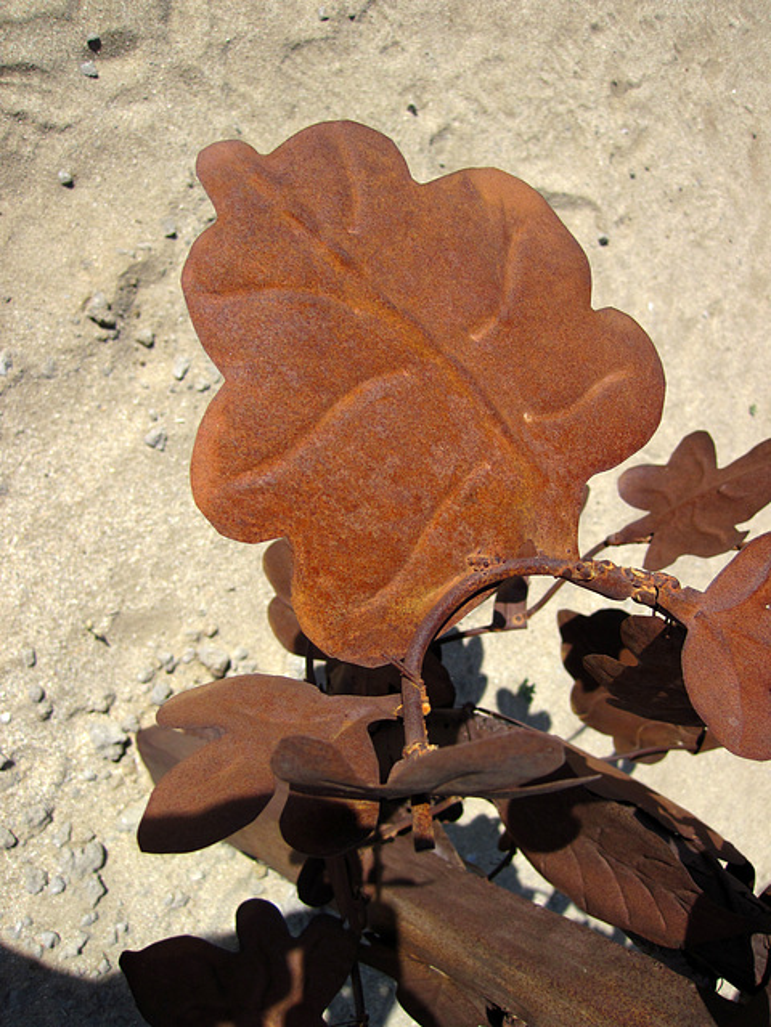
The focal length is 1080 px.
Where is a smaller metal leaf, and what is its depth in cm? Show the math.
Location: (429, 767)
Edges: (275, 771), (561, 761)
Apparent span = √((561 − 275)² + (771 − 761)²) = 286 px
Actual span ≈ 10.0 cm
Depth = focal length × actual span ÷ apparent span = 1080 × 10.0 ÷ 286 = 37.8 cm
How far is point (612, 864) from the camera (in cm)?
54.6
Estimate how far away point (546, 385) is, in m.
0.512
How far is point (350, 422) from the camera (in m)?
0.478
